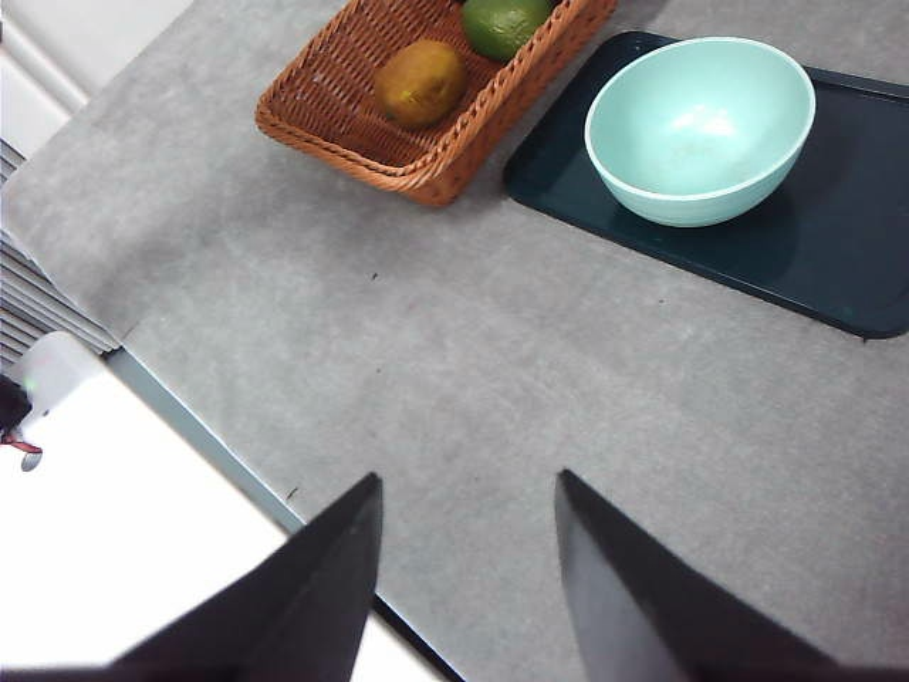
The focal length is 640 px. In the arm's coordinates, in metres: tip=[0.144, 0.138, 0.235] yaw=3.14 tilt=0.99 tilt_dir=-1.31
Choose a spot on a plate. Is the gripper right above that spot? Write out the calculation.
Plate: at (838, 213)
Where the gripper would land: (635, 645)
Offset right in the picture ≈ 0.142 m
Offset up in the picture ≈ 0.214 m
Picture right, in the arm's axes = (cos(yaw), sin(yaw)) = (cos(3.14), sin(3.14)) = (-1.000, 0.002)
Picture up, in the arm's axes = (-sin(yaw), cos(yaw)) = (-0.002, -1.000)
Move = offset right × picture right + offset up × picture up = 0.142 × (-1.000, 0.002) + 0.214 × (-0.002, -1.000) = (-0.142, -0.214) m
Target = tip + move = (0.144, 0.138) + (-0.142, -0.214) = (0.002, -0.076) m
Length of the move = √((-0.142)² + (-0.214)²) = 0.257 m
Lined up (within 0.02 m)? 0.257 ≥ 0.02, so no
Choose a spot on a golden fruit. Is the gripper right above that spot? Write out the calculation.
Golden fruit: at (419, 80)
Where the gripper would land: (635, 645)
Offset right in the picture ≈ -0.094 m
Offset up in the picture ≈ 0.362 m
Picture right, in the arm's axes = (cos(yaw), sin(yaw)) = (cos(3.14), sin(3.14)) = (-1.000, 0.002)
Picture up, in the arm's axes = (-sin(yaw), cos(yaw)) = (-0.002, -1.000)
Move = offset right × picture right + offset up × picture up = -0.094 × (-1.000, 0.002) + 0.362 × (-0.002, -1.000) = (0.093, -0.362) m
Target = tip + move = (0.144, 0.138) + (0.093, -0.362) = (0.237, -0.224) m
Length of the move = √(0.093² + (-0.362)²) = 0.374 m
Lined up (within 0.02 m)? 0.374 ≥ 0.02, so no
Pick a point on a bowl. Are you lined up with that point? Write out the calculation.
Bowl: at (699, 128)
Where the gripper would land: (635, 645)
Offset right in the picture ≈ 0.082 m
Offset up in the picture ≈ 0.291 m
Picture right, in the arm's axes = (cos(yaw), sin(yaw)) = (cos(3.14), sin(3.14)) = (-1.000, 0.002)
Picture up, in the arm's axes = (-sin(yaw), cos(yaw)) = (-0.002, -1.000)
Move = offset right × picture right + offset up × picture up = 0.082 × (-1.000, 0.002) + 0.291 × (-0.002, -1.000) = (-0.083, -0.291) m
Target = tip + move = (0.144, 0.138) + (-0.083, -0.291) = (0.061, -0.153) m
Length of the move = √((-0.083)² + (-0.291)²) = 0.303 m
Lined up (within 0.02 m)? 0.303 ≥ 0.02, so no
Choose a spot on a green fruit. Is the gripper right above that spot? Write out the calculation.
Green fruit: at (507, 23)
Where the gripper would land: (635, 645)
Offset right in the picture ≈ -0.027 m
Offset up in the picture ≈ 0.392 m
Picture right, in the arm's axes = (cos(yaw), sin(yaw)) = (cos(3.14), sin(3.14)) = (-1.000, 0.002)
Picture up, in the arm's axes = (-sin(yaw), cos(yaw)) = (-0.002, -1.000)
Move = offset right × picture right + offset up × picture up = -0.027 × (-1.000, 0.002) + 0.392 × (-0.002, -1.000) = (0.026, -0.392) m
Target = tip + move = (0.144, 0.138) + (0.026, -0.392) = (0.170, -0.254) m
Length of the move = √(0.026² + (-0.392)²) = 0.393 m
Lined up (within 0.02 m)? 0.393 ≥ 0.02, so no
